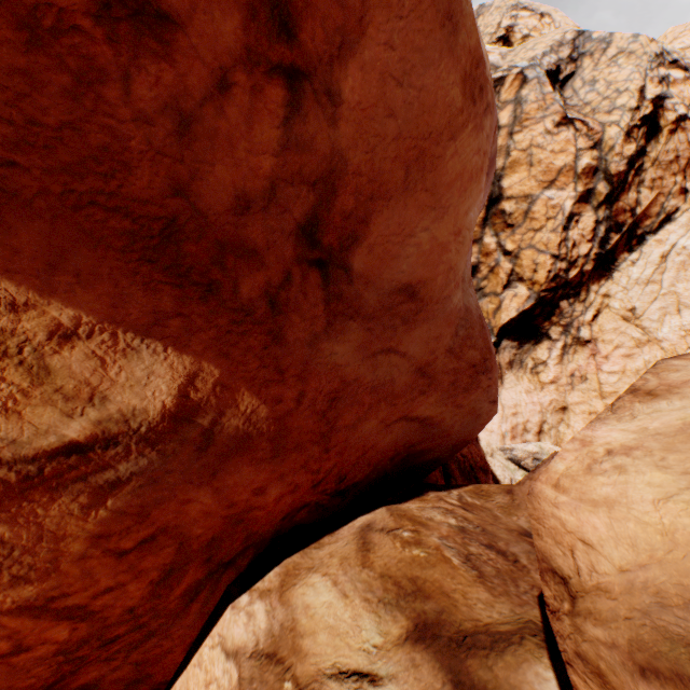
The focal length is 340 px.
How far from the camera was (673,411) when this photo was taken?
215 centimetres

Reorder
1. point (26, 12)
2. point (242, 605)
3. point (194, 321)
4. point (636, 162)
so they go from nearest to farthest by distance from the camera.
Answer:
1. point (26, 12)
2. point (194, 321)
3. point (242, 605)
4. point (636, 162)

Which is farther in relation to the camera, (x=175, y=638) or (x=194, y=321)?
(x=175, y=638)

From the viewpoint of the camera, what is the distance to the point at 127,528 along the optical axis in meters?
3.05

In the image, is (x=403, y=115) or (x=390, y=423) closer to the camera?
(x=403, y=115)

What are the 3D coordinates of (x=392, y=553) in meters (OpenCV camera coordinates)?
(0.55, 2.39, 3.95)

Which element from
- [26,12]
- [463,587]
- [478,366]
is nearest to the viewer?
[26,12]

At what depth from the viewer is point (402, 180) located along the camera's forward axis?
345cm

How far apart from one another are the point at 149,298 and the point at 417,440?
16.3 ft

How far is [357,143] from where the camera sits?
9.84ft

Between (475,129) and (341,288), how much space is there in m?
2.27

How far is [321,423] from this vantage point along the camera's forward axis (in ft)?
13.3

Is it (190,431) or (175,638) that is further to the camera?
(175,638)

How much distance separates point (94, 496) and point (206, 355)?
1415 mm

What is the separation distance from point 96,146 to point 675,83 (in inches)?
1098

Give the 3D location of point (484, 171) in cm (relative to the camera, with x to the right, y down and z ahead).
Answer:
(174, -216, 430)

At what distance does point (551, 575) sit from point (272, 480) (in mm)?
2911

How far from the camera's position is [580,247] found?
19.9 metres

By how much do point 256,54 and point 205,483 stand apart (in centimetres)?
353

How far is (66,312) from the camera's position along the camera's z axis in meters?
2.43

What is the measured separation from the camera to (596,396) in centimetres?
2084

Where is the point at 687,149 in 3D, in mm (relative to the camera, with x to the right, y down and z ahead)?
(19038, -10883, 19188)

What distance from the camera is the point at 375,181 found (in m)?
3.31
